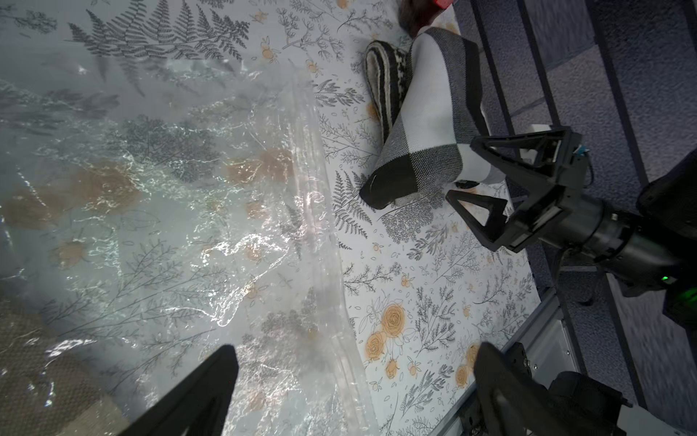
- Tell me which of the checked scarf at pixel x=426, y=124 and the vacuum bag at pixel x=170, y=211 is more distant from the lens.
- the checked scarf
